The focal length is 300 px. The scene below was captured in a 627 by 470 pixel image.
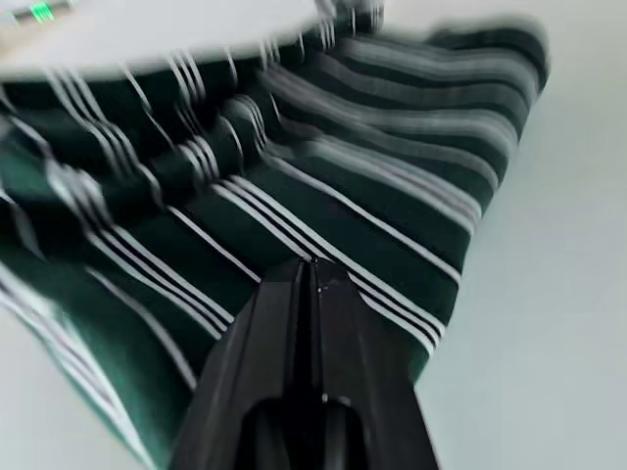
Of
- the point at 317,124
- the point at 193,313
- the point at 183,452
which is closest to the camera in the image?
the point at 183,452

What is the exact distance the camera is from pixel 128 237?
0.109 meters

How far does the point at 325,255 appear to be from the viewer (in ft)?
0.347

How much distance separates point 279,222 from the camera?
11.4 cm

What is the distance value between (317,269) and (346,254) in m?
0.031

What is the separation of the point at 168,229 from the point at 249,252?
1.26 inches

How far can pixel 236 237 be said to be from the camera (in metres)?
0.111

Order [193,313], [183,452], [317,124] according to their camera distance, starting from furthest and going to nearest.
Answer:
[317,124], [193,313], [183,452]

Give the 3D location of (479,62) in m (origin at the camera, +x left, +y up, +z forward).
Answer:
(-0.089, 0.103, 0.161)

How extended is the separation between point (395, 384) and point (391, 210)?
0.080 metres

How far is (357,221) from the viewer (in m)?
0.114

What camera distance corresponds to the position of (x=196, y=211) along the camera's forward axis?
0.116 metres

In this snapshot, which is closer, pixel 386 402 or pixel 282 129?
pixel 386 402

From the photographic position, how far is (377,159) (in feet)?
0.455

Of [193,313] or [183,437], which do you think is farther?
[193,313]

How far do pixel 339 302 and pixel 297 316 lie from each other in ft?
0.033

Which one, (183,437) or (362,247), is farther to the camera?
(362,247)

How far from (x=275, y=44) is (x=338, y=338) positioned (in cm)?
20.8

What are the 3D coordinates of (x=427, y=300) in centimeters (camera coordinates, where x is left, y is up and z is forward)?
(-3.7, -1.6, 9.9)

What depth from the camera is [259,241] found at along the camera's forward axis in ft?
0.360

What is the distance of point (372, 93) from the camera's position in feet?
0.557

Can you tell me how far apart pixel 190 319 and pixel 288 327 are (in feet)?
0.134

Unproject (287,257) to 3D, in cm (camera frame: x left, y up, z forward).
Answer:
(1.0, -0.2, 10.6)
